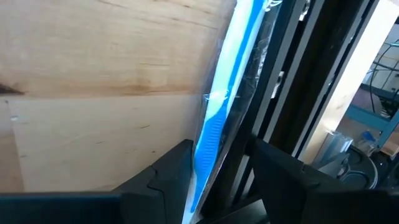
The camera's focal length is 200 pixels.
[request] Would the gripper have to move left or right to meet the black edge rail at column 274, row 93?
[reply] right
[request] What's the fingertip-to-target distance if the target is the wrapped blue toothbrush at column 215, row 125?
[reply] 0.023 m
